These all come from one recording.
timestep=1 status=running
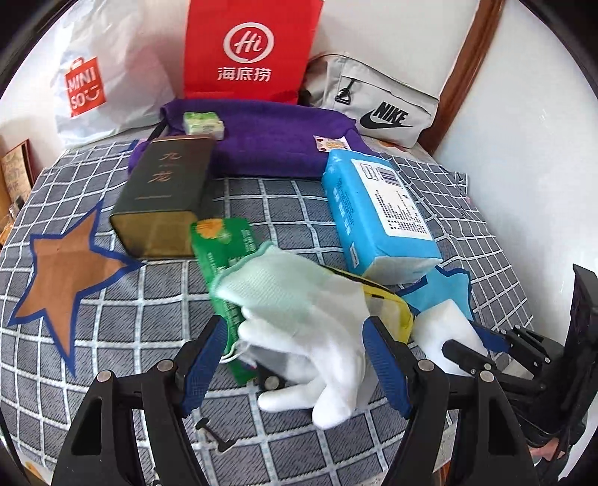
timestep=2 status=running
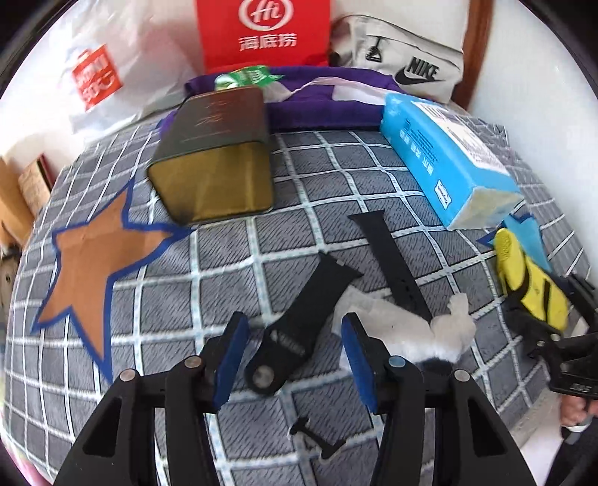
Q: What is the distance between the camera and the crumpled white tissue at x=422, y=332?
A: About 10.9 centimeters
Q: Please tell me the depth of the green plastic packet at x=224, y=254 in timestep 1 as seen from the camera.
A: About 16.3 centimeters
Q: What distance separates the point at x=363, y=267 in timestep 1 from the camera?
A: About 19.5 centimeters
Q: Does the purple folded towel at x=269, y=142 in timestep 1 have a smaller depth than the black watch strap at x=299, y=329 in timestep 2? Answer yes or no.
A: No
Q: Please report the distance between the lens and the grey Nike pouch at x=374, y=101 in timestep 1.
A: About 37.5 centimeters
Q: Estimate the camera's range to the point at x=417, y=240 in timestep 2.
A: About 15.4 centimeters
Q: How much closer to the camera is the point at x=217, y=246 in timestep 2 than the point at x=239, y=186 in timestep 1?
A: 10.9 centimeters
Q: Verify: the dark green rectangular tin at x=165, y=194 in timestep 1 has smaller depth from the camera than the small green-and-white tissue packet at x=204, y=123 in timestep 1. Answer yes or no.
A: Yes
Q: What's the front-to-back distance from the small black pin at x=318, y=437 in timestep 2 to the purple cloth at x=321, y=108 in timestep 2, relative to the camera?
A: About 11.2 centimeters
